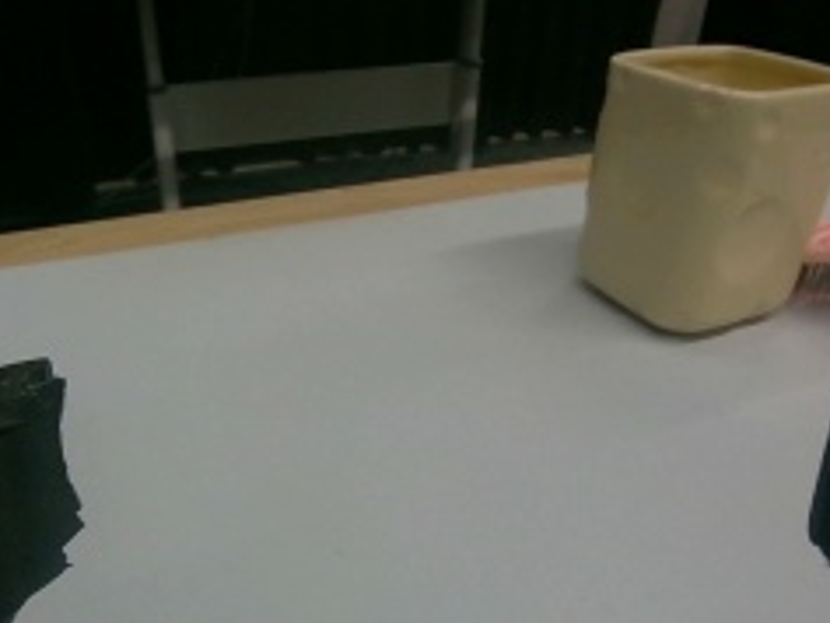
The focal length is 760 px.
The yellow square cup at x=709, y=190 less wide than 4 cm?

no

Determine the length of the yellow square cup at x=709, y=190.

14.2 cm

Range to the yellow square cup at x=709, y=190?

30.6 cm

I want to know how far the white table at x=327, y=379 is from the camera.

31.7 cm

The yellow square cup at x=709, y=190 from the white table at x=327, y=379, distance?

17.3 cm

